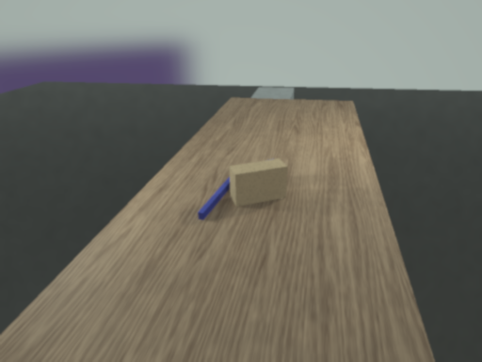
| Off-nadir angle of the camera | 63 degrees |
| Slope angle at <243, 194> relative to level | 90 degrees |
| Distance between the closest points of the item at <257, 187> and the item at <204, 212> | 19 millimetres |
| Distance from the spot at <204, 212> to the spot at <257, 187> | 140 millimetres |
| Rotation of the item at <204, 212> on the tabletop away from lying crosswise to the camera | 69 degrees |
